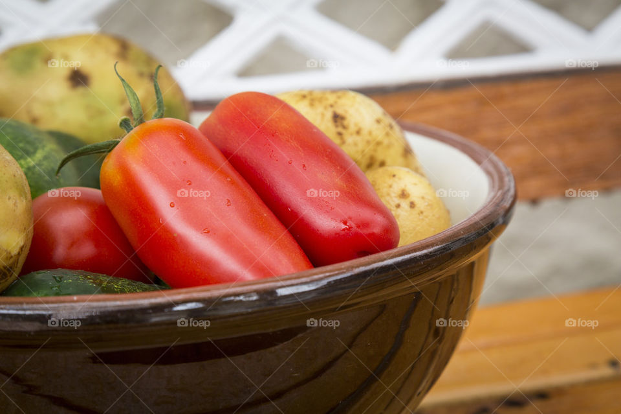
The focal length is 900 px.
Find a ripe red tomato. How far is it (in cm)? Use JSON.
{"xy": [193, 209], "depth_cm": 31.8}
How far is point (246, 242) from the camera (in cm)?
31.6
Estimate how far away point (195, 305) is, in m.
0.269
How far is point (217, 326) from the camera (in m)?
0.273
